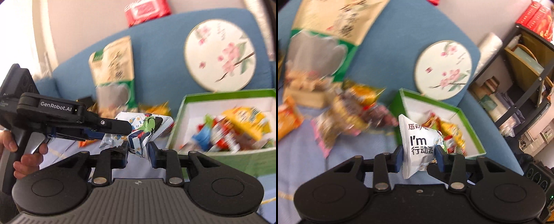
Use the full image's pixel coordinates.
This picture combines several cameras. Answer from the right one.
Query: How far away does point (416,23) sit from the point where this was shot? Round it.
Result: The camera is 11 inches from point (416,23).
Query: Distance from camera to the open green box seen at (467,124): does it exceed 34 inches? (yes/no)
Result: No
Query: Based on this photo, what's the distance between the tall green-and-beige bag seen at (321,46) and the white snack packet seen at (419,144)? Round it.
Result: That's roughly 9 inches.
